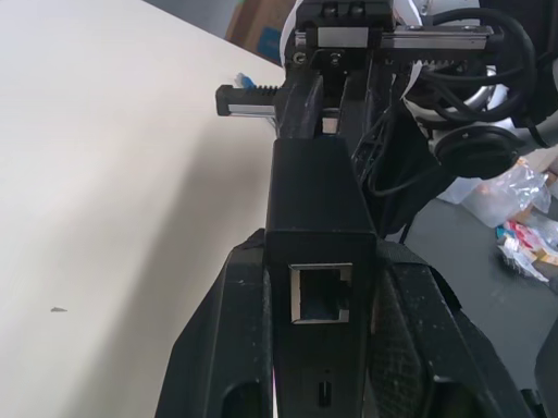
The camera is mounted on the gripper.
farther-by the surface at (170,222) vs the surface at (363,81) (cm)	10
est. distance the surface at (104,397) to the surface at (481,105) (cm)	29
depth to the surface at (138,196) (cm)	27
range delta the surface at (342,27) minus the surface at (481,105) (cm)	-15
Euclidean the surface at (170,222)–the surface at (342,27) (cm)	16
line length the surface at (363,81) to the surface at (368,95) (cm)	1
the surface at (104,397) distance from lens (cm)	17
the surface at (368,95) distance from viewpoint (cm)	16
